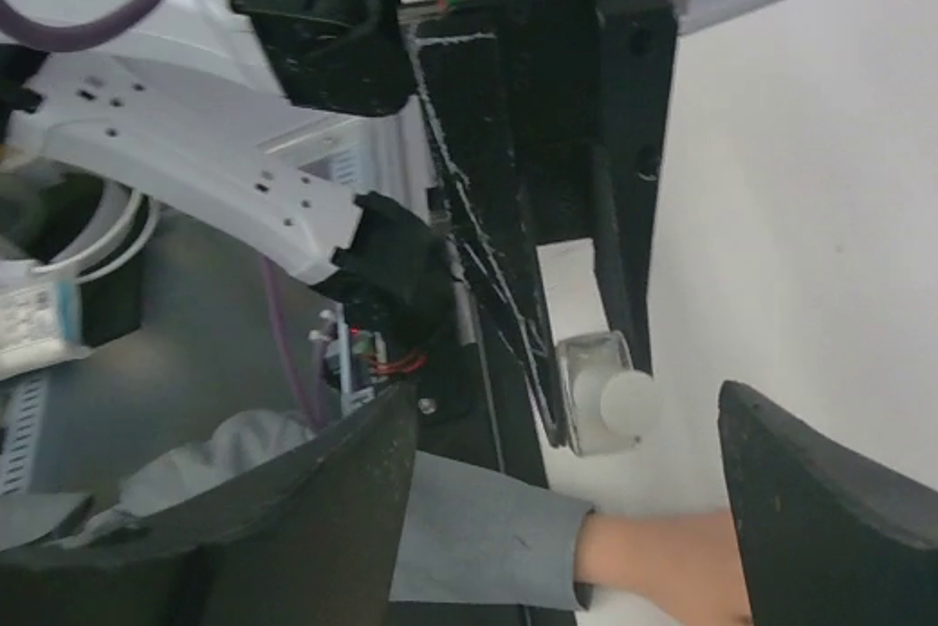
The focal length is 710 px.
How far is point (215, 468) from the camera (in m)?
0.524
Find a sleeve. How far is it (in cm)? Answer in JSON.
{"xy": [489, 540], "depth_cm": 47.0}
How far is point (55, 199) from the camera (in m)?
0.788
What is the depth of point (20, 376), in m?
0.730
